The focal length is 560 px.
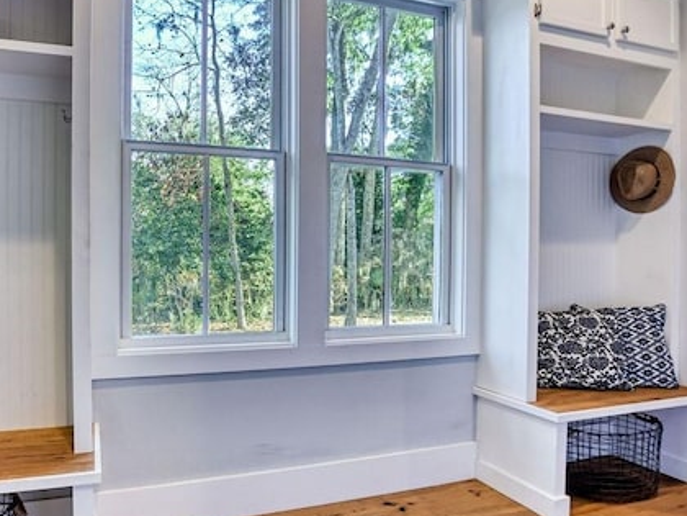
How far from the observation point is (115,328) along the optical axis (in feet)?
6.53

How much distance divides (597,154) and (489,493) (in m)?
1.85

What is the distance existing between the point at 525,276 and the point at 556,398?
0.56 meters

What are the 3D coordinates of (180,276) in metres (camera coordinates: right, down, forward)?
(-0.67, 0.07, 2.21)

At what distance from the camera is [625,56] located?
9.33 feet

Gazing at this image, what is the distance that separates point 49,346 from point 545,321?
225cm

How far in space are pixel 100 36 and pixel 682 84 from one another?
8.95 feet

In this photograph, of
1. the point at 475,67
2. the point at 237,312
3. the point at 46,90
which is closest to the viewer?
the point at 46,90

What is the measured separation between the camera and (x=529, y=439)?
2.49 meters

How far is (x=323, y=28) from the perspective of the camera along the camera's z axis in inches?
94.3

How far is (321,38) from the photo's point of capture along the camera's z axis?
2388mm

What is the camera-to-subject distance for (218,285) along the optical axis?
7.49ft

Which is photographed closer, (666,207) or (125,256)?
(125,256)

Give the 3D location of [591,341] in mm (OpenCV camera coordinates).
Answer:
(1172, 404, 2828)

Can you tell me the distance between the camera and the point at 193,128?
2.25 meters

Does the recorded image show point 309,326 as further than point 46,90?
Yes

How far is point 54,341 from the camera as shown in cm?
195

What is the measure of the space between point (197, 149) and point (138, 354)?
851 mm

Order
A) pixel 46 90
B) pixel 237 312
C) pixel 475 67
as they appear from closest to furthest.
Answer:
pixel 46 90
pixel 237 312
pixel 475 67

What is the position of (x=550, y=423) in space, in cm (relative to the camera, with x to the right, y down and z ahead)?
(84, 68, 239)

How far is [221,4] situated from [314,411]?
1.78 metres

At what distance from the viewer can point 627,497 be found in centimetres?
261
